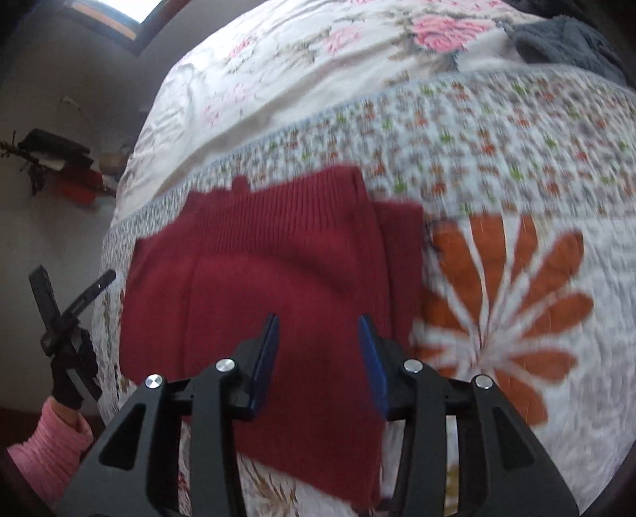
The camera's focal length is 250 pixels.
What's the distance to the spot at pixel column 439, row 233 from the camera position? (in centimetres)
16.0 centimetres
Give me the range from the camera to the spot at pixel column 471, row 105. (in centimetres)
15.5 centimetres
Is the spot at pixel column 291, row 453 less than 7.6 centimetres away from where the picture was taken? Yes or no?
no
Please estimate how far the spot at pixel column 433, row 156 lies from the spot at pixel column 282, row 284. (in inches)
6.9 inches
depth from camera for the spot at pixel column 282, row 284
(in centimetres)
22.7 centimetres
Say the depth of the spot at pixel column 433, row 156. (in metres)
0.169 metres
